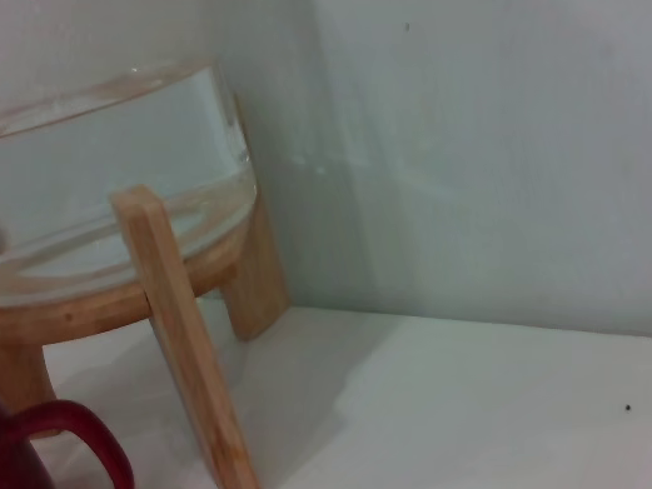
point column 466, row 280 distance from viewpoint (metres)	0.428
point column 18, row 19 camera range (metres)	0.287
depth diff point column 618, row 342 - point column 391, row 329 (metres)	-0.064
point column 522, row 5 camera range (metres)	0.346
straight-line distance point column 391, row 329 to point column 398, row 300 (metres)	0.020
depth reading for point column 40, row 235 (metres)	0.311
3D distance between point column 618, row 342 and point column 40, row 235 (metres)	0.280
